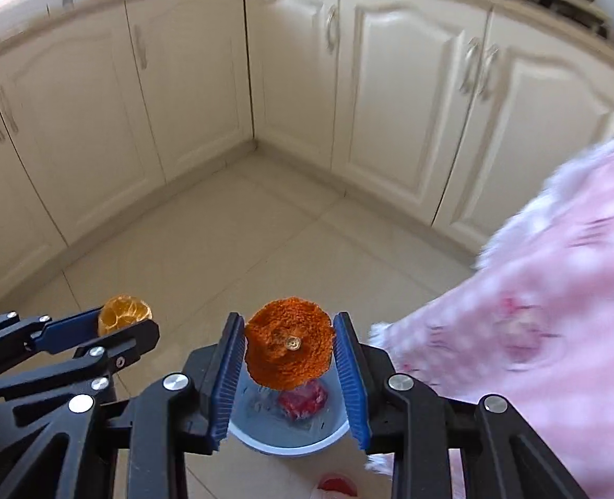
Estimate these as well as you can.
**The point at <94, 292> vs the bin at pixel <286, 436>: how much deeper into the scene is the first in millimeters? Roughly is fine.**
About 236 mm

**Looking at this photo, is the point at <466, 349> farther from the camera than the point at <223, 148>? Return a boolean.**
False

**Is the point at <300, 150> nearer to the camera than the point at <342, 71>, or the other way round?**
The point at <342, 71>

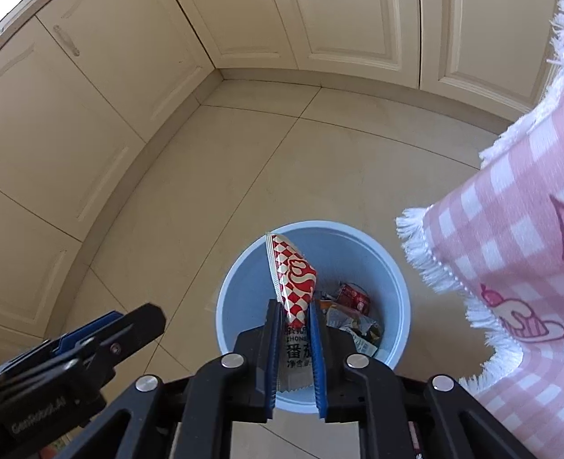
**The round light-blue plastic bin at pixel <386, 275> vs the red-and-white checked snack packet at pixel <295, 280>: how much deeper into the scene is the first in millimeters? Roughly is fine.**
About 210 mm

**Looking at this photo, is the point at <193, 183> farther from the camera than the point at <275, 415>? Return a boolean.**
True

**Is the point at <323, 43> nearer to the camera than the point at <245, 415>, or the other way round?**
The point at <245, 415>

